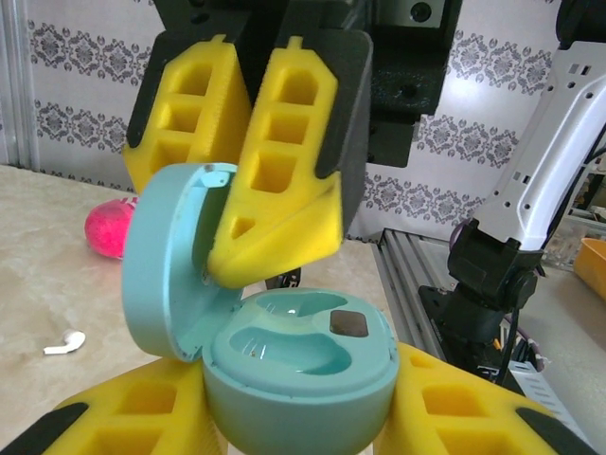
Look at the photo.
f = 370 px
1. What's the z-distance of the white earbud at 68,340 from the camera? Roughly is fine. Write numbers in words.
thirty-three centimetres
2. i need the depth for the pale blue-green charging case at 301,374
Roughly is fine. Write numbers in words.
six centimetres
3. Distance from camera to point 355,109: does it exceed 20 centimetres? Return a boolean.
false
4. Tell me the distance between the white earbud at 68,340 and point 211,183. Roughly is fine. Write numbers in words.
thirty-three centimetres
